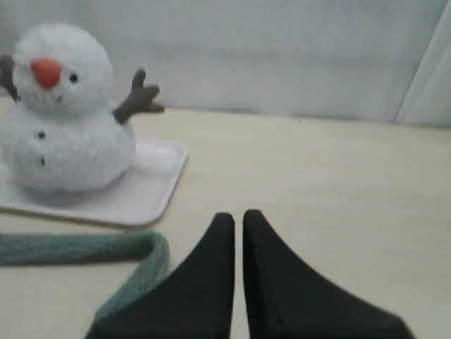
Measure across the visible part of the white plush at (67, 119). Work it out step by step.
Real size ≈ 19.2 cm
Endpoints: (67, 25), (67, 191)
Apparent size = 191 − 25 = 166 px
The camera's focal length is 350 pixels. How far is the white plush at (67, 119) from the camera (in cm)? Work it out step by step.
Depth = focal length × real size / apparent size = 350 × 19.2 / 166 = 40.5 cm
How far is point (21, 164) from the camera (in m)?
0.391
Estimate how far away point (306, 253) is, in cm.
39.1
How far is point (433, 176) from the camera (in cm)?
55.2
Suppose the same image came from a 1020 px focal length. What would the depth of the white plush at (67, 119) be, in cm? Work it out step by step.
Depth = focal length × real size / apparent size = 1020 × 19.2 / 166 = 118.0 cm
